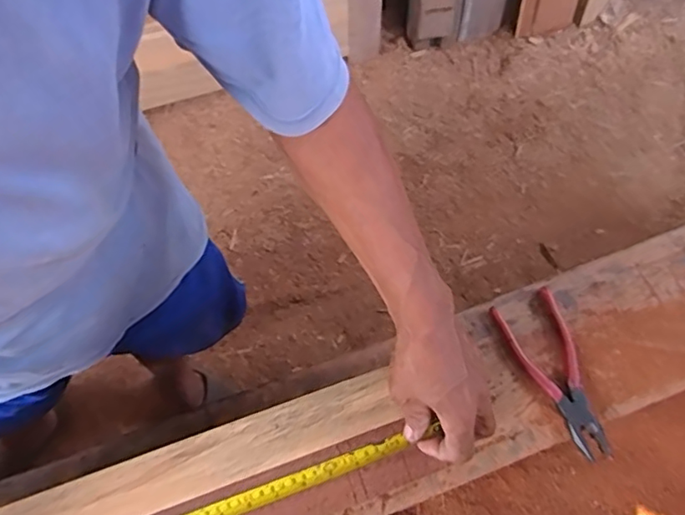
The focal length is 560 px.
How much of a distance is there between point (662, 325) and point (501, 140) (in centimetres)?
92.8

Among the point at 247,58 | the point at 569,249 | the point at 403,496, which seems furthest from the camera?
the point at 569,249

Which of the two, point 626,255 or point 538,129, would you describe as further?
point 538,129

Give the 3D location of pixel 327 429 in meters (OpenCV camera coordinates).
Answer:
(-0.014, 0.160, 0.521)

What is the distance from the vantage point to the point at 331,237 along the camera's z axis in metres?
1.361

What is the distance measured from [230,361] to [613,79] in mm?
1324

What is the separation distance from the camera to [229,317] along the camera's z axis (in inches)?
32.80

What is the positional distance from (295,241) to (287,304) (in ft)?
0.526

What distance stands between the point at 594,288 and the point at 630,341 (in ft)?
0.241

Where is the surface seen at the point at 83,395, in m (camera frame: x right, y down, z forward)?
(-0.553, 0.295, 1.190)

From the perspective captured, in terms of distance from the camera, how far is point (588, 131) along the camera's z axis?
5.102 feet

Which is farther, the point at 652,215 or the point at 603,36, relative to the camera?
the point at 603,36

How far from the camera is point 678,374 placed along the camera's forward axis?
2.114 ft

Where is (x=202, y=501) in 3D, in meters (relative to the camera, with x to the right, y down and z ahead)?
(-0.124, 0.217, 0.496)

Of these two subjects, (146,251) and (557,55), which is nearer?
(146,251)

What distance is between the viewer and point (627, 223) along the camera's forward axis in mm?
1411

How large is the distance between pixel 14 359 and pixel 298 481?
268 millimetres

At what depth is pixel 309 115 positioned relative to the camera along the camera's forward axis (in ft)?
1.274

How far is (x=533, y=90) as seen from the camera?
157.2 cm

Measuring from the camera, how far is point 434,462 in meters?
0.510

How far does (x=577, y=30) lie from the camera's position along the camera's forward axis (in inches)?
65.19

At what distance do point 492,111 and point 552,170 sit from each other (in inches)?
9.05

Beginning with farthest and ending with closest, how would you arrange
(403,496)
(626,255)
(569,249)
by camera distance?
(569,249) → (626,255) → (403,496)
